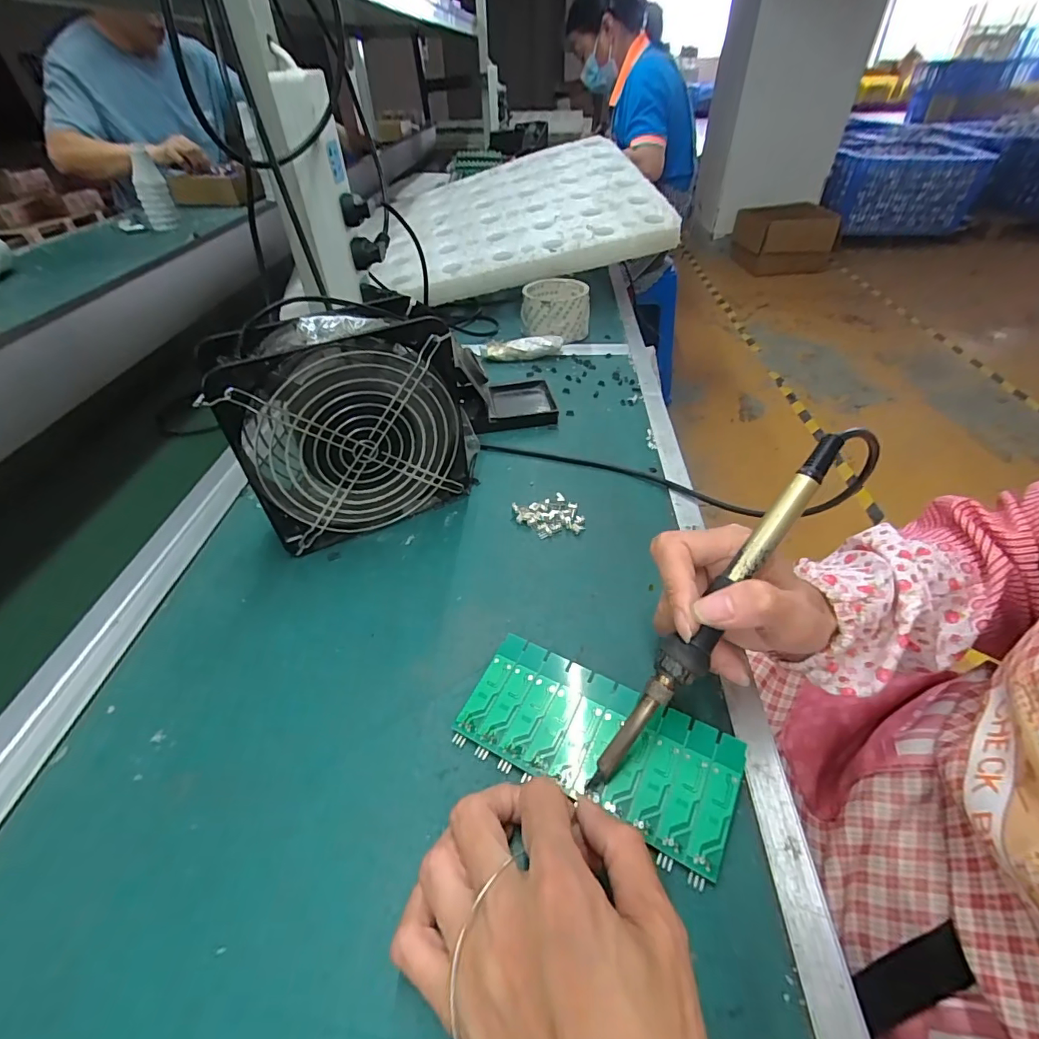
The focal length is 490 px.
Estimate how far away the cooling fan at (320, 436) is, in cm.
34.9
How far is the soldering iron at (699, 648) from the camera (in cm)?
23.3
